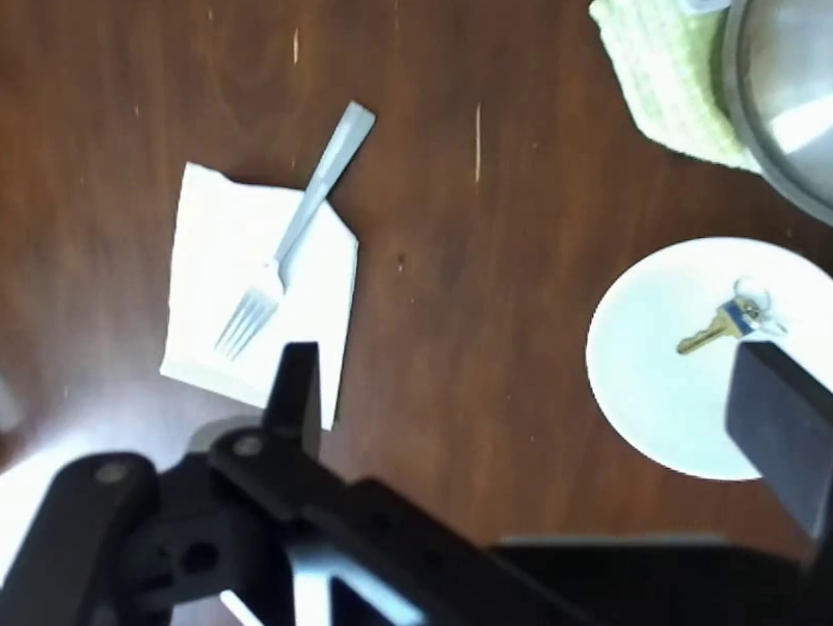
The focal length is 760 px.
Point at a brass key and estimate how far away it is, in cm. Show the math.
Location: (736, 312)
Opposite edges: (677, 351), (757, 306)
Size in the image = sqrt((757 - 677)**2 + (351 - 306)**2) = 92 px
Real size ~ 4.8 cm
Depth = focal length * real size / size in the image = 760 * 4.8 / 92 = 39.7 cm
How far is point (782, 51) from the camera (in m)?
0.38
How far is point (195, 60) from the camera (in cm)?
51.6
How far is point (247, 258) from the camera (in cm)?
53.9
